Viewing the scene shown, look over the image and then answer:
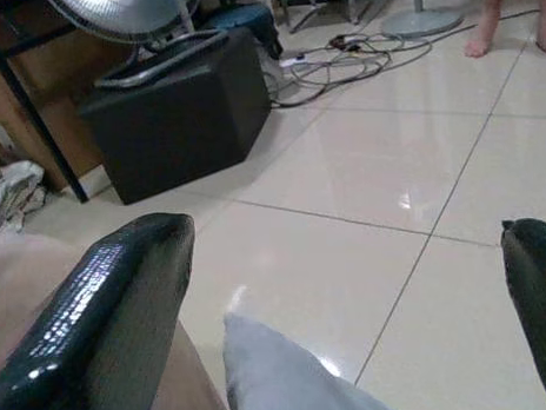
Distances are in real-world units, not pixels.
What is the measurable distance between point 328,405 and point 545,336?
1.094ft

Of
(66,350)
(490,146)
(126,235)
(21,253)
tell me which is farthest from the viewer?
(490,146)

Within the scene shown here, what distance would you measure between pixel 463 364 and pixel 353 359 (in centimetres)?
17.1

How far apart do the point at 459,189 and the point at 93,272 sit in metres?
1.06

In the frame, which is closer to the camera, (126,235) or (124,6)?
(126,235)

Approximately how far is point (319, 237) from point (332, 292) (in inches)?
6.34

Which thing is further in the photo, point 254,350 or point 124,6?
point 124,6

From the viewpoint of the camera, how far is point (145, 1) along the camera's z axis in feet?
4.11

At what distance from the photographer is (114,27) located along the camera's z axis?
1.22 m

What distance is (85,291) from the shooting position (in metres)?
0.07

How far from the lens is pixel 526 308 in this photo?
0.09 metres

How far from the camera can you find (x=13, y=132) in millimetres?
1501

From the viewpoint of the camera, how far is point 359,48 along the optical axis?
1.88 meters

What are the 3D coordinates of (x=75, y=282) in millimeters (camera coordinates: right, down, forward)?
(-29, 11, 73)

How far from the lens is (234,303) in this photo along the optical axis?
3.110ft

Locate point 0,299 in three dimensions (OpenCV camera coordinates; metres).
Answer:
(-0.268, 0.093, 0.500)

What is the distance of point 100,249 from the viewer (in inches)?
3.22

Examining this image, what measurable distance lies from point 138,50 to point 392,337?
106.5cm

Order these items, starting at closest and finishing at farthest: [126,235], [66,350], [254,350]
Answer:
1. [66,350]
2. [126,235]
3. [254,350]

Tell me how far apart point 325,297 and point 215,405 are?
51.5 centimetres

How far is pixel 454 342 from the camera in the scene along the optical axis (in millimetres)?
759

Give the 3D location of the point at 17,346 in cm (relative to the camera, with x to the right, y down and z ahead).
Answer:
(-3.2, 1.8, 6.4)
